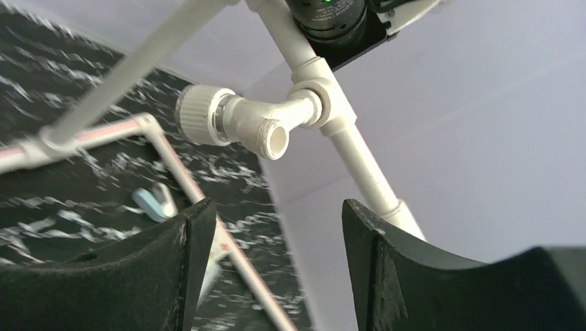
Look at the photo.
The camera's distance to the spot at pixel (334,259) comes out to 76.9 centimeters.
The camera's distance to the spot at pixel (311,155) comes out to 82.8 centimeters.
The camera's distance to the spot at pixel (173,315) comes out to 9.4 centimeters.
